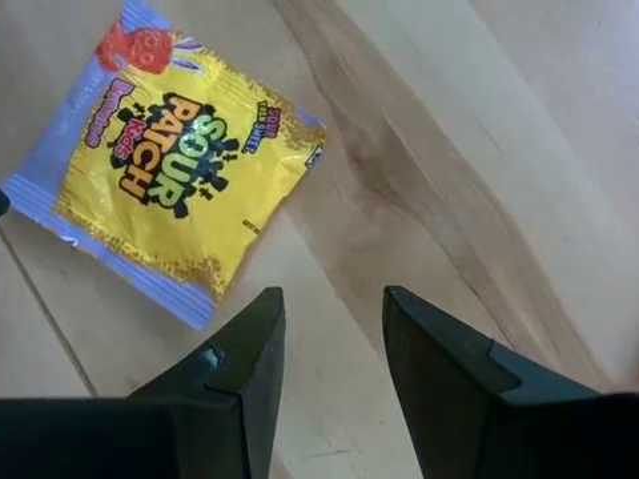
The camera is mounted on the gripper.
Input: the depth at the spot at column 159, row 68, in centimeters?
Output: 14.2 cm, roughly.
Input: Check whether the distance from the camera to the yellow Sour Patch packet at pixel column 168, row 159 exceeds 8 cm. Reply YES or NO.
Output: YES
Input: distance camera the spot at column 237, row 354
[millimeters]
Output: 70 mm or so.
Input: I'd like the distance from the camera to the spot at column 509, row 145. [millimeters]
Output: 141 mm from the camera.
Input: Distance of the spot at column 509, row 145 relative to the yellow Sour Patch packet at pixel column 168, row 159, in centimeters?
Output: It's about 10.8 cm.
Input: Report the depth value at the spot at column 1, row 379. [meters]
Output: Approximately 0.141 m.
